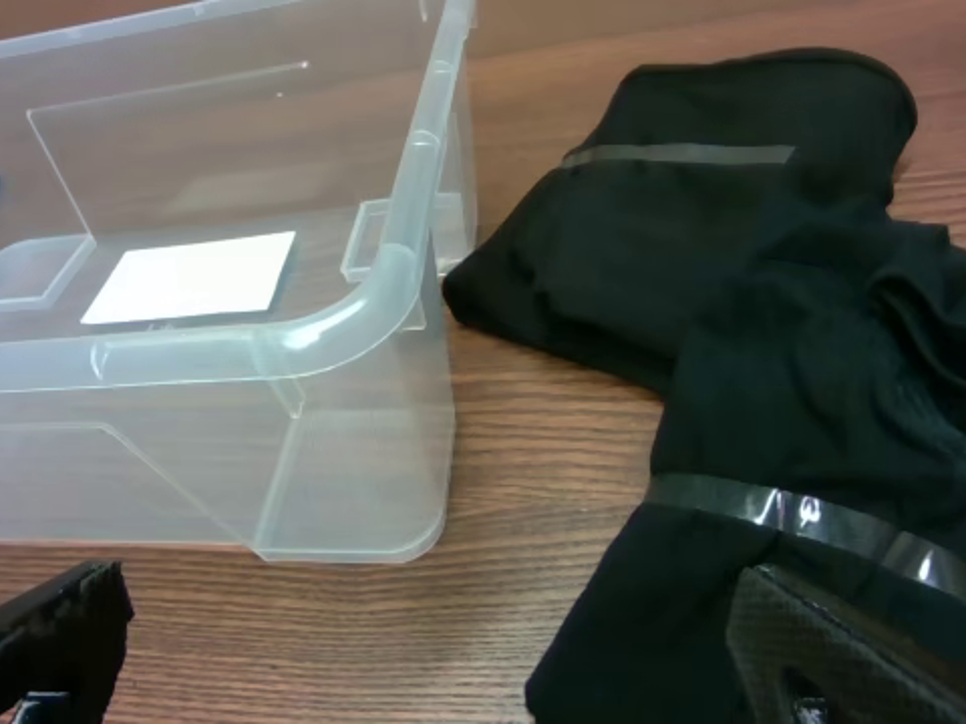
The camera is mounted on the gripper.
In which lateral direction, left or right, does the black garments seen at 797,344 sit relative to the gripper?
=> right
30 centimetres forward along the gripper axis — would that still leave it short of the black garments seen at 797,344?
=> nope
